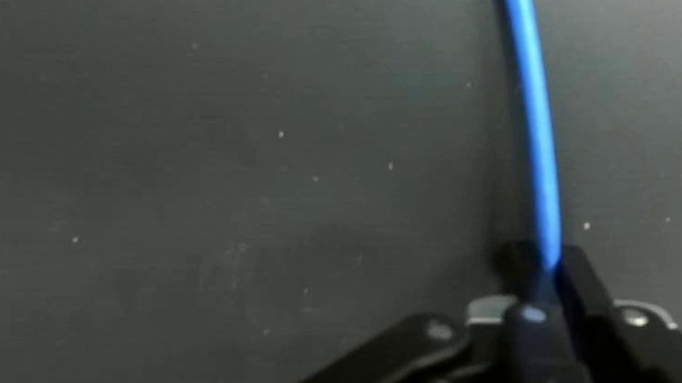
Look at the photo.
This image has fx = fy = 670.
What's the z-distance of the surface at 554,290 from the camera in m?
0.149 m
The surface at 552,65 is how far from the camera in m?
0.161 m
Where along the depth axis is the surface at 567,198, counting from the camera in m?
0.167 m
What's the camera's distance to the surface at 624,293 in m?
0.170 m
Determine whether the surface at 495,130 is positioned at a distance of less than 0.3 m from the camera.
yes
